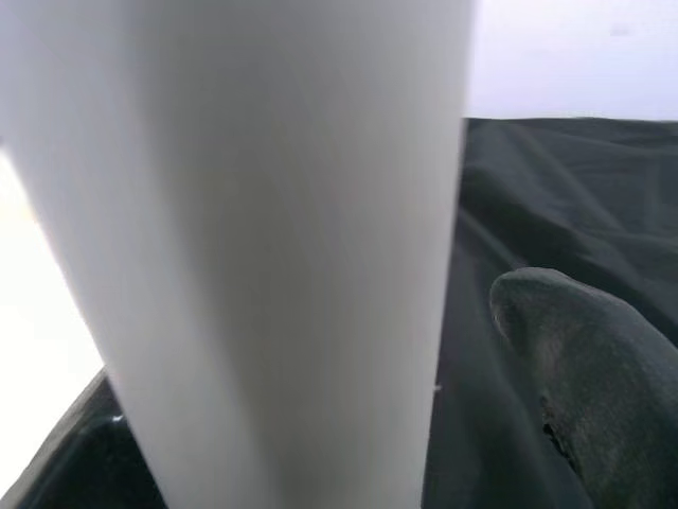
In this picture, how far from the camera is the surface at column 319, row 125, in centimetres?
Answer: 7.0 centimetres.
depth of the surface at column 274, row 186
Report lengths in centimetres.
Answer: 6.5 centimetres.
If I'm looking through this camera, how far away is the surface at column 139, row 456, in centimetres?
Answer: 7.3 centimetres.
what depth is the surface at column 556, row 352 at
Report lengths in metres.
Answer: 0.075 metres.
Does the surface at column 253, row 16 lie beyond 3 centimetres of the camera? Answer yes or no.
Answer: Yes.
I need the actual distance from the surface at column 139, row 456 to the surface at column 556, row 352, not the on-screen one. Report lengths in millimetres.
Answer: 75 millimetres.
